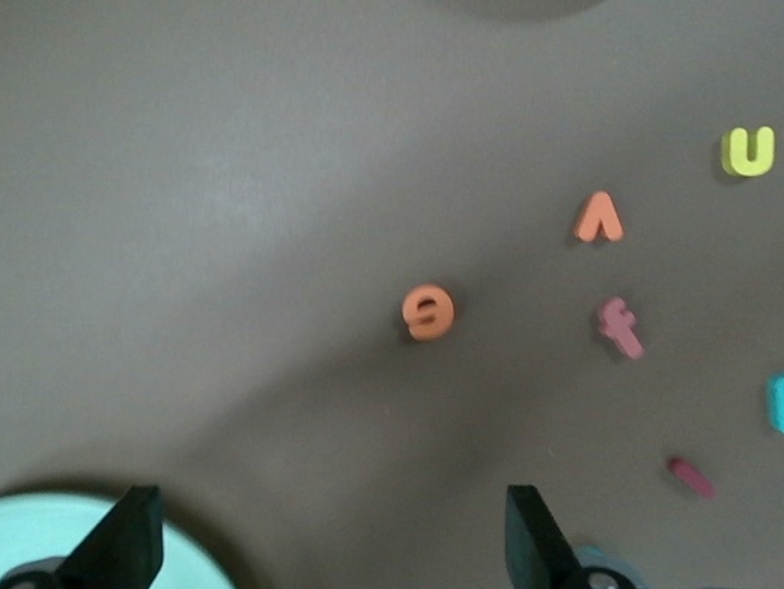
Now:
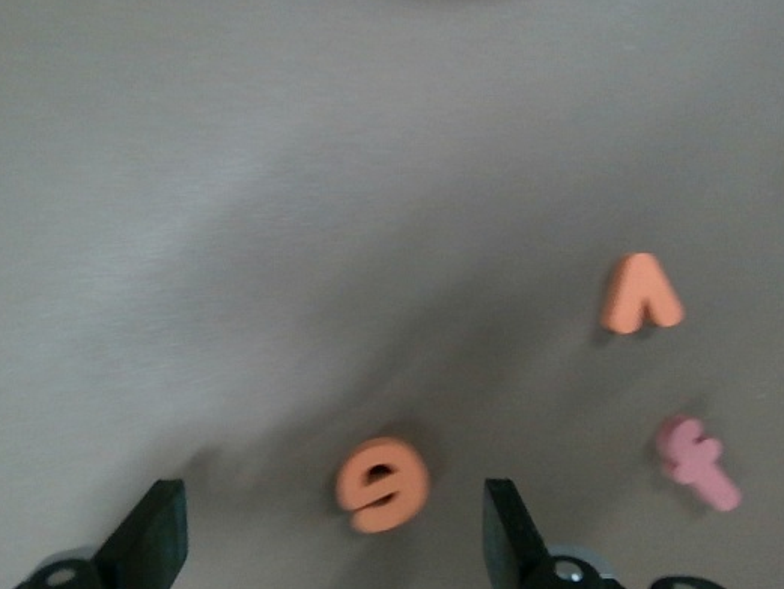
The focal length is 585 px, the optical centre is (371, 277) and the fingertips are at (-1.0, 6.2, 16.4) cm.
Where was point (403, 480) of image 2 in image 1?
[439, 310]
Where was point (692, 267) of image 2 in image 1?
[635, 205]
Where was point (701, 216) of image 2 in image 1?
[645, 174]
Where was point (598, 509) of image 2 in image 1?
[554, 348]
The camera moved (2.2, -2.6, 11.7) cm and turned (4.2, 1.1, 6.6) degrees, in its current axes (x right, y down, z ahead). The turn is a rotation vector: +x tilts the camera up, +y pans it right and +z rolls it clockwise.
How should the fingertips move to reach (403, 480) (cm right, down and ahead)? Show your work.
Same point in image 1: (439, 310)
Lens distortion: small
Corrected for the turn = (439, 310) rotated by (-4.2, -1.1, -6.6) degrees = (434, 346)
Disparity in y = 346 - 480 = -134 px
Pixels from centre = 346 - 277 = 69 px
Depth = (focal length * move down - pixels from centre * move ahead) / disparity = (585 * (-2.6) - 69 * 11.7) / (-134) = (-1521 - 807.3) / (-134) = -2328.3 / (-134) = 17.4 cm
Right of the camera = (x - centre x) * depth / focal length = (403 - 371) * 17.4 / 585 = 1.0 cm
Down from the camera = (y - centre y) * depth / focal length = (480 - 277) * 17.4 / 585 = 6.0 cm
From the fingertips = (right, down, depth) - fingertips = (1.0, 6.0, 17.4) - (-1.0, 6.2, 16.4) = (2.0, -0.2, 1.0) cm
Would the fingertips close on that exact spot? maybe
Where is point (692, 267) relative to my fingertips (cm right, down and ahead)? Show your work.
Same point in image 1: (635, 205)
Lens distortion: small
Corrected for the turn = (635, 205) rotated by (-4.2, -1.1, -6.6) degrees = (612, 220)
Disparity in x = 612 - 692 = -80 px
Pixels from centre = 612 - 371 = 241 px
Depth = (focal length * move right - pixels from centre * move ahead) / disparity = (585 * 2.2 - 241 * 11.7) / (-80) = (1287 - 2819.7) / (-80) = -1532.7 / (-80) = 19.2 cm
Right of the camera = (x - centre x) * depth / focal length = (692 - 371) * 19.2 / 585 = 10.5 cm
Down from the camera = (y - centre y) * depth / focal length = (267 - 277) * 19.2 / 585 = -0.3 cm
From the fingertips = (right, down, depth) - fingertips = (10.5, -0.3, 19.2) - (-1.0, 6.2, 16.4) = (11.5, -6.5, 2.8) cm
Would the fingertips close on that exact spot? no
